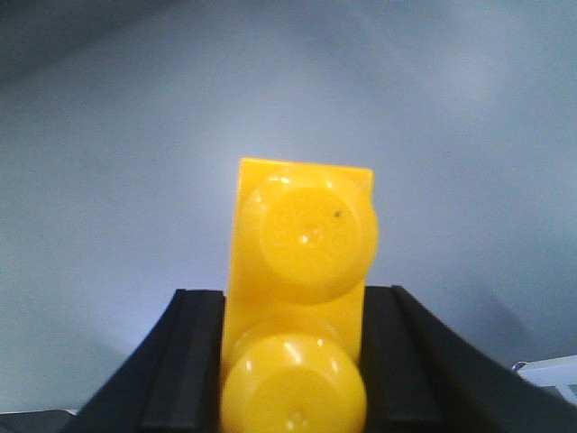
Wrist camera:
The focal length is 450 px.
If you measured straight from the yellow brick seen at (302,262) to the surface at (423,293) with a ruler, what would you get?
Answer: 1078 millimeters
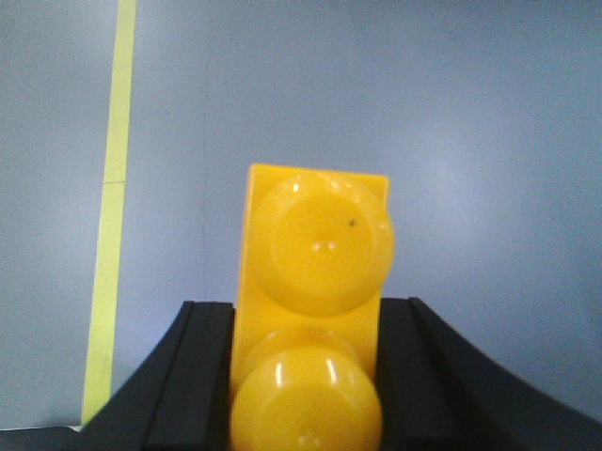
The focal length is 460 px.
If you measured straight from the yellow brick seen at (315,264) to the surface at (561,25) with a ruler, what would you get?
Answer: 1724 millimeters
